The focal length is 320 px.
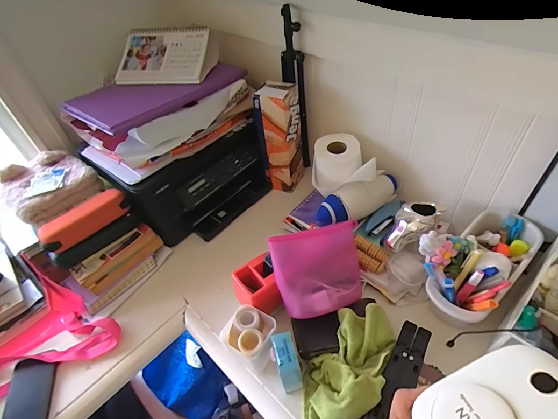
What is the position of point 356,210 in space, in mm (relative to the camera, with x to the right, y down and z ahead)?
(166, 3, 687)

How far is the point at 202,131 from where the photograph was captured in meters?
0.719

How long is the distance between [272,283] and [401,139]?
16.02 inches

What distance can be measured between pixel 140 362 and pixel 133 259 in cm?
20.9

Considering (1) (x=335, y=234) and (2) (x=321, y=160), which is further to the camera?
(2) (x=321, y=160)

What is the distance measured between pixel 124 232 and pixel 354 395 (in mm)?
546

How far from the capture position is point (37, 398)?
578 mm

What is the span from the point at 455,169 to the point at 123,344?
736 mm

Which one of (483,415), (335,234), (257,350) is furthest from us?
(335,234)

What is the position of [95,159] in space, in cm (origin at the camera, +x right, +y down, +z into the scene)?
(-41.7, -11.5, 73.1)

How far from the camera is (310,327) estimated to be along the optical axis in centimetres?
56.9

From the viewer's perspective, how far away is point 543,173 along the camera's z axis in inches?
20.00

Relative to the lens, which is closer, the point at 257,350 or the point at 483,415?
the point at 483,415

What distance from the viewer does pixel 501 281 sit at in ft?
1.699

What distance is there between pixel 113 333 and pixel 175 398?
0.635 m

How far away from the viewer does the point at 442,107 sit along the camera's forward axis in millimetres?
586

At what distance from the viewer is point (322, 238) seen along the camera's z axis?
23.88 inches

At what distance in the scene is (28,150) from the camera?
93.6 centimetres

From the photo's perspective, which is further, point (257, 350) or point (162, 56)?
point (162, 56)

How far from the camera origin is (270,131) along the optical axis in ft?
2.473

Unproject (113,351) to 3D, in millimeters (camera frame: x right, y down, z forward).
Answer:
(-320, 275, 621)

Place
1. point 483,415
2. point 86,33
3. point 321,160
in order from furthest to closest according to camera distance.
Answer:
point 86,33
point 321,160
point 483,415

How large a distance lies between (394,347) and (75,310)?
0.642 m
